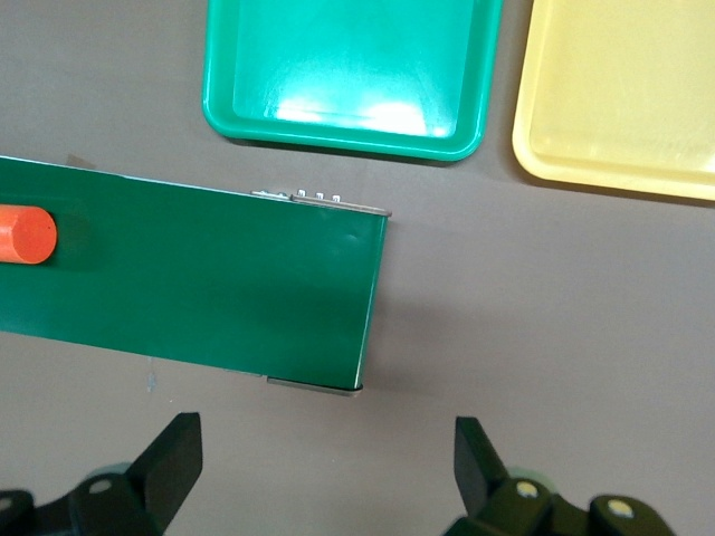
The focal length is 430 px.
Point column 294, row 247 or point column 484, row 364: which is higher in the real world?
point column 294, row 247
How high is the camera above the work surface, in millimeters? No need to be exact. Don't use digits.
four hundred eighteen millimetres
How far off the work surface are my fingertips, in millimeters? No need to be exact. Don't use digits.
two hundred sixty-five millimetres
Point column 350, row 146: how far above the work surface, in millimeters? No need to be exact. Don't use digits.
nineteen millimetres
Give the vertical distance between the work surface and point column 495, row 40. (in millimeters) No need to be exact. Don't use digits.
twenty-one millimetres
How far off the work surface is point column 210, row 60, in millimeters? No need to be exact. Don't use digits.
twenty-five millimetres
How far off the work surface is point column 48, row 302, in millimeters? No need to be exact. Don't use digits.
seventy-five millimetres
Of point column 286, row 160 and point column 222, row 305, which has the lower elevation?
point column 286, row 160
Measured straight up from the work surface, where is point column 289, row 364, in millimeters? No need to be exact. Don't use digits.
seventy-two millimetres
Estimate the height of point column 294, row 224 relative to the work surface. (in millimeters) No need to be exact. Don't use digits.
seventy-one millimetres
